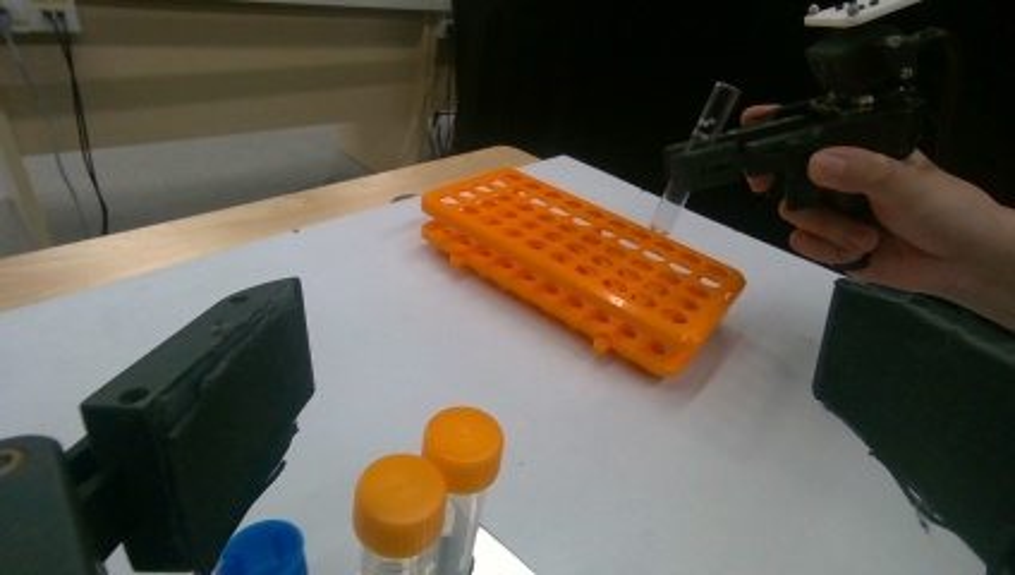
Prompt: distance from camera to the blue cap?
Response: Around 8.2 inches.

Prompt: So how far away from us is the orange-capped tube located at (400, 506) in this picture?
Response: Around 4.5 inches.

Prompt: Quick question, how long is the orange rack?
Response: Around 9.6 inches.

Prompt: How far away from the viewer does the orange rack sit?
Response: Around 14.3 inches.

